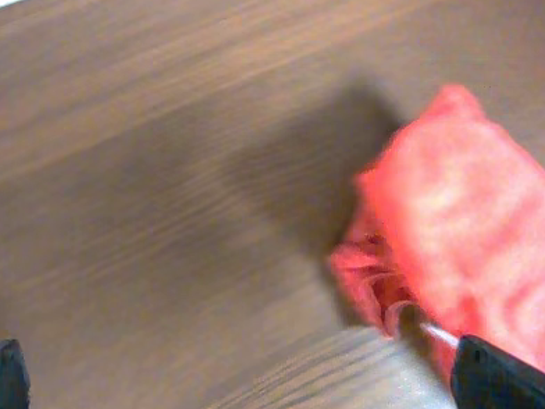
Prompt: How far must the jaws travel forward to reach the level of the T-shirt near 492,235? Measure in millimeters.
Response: 226 millimeters

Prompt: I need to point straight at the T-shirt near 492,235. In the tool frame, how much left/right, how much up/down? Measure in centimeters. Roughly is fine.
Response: right by 19 centimeters / down by 10 centimeters

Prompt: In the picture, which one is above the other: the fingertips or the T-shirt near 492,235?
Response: the T-shirt near 492,235

